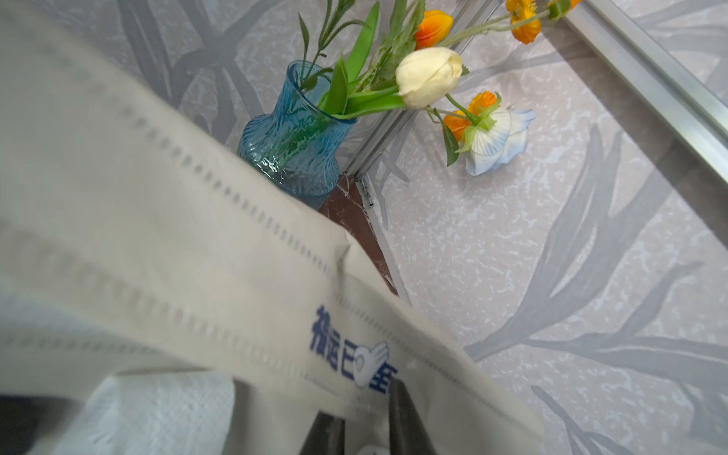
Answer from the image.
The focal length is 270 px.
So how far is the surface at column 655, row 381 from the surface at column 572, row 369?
~7.0 centimetres
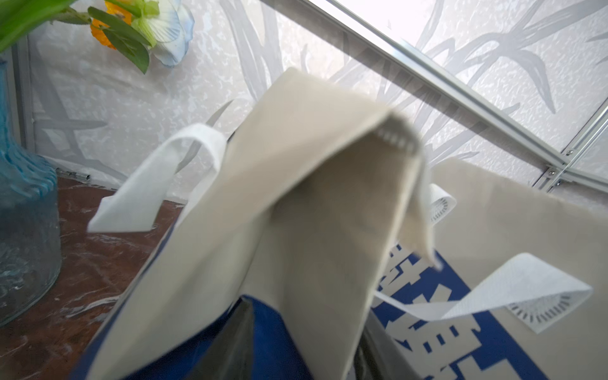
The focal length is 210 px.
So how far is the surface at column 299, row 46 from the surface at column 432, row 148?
~39.9 centimetres
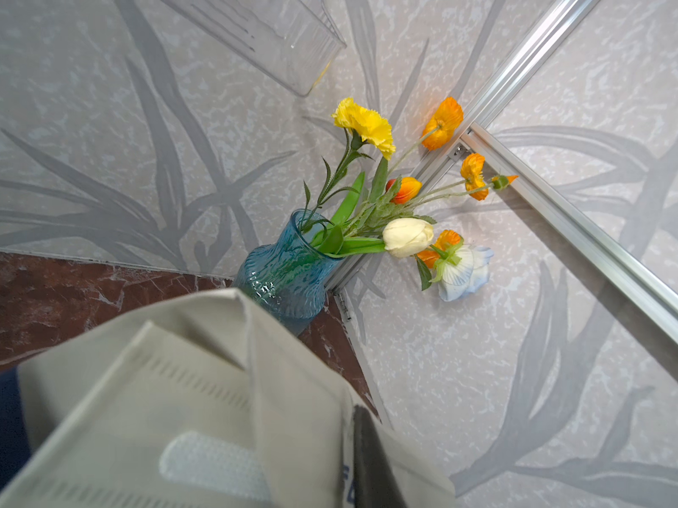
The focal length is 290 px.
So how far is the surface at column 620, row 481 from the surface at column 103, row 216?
~68.0 centimetres
